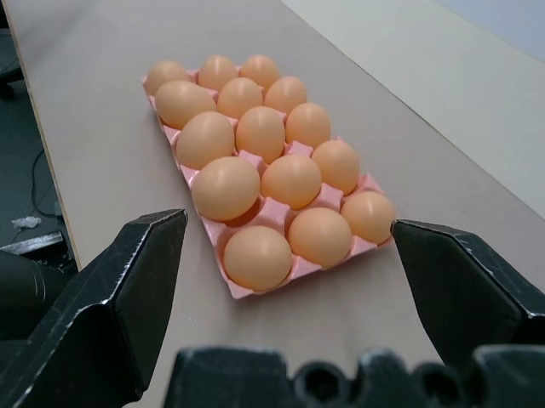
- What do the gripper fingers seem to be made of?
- They seem to be made of black plastic.
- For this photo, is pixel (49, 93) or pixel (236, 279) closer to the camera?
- pixel (236, 279)
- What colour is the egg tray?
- Light pink
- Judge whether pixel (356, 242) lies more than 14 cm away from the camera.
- yes
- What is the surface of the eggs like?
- The eggs have smooth, plain shells.
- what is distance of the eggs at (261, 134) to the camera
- approx. 25.7 cm
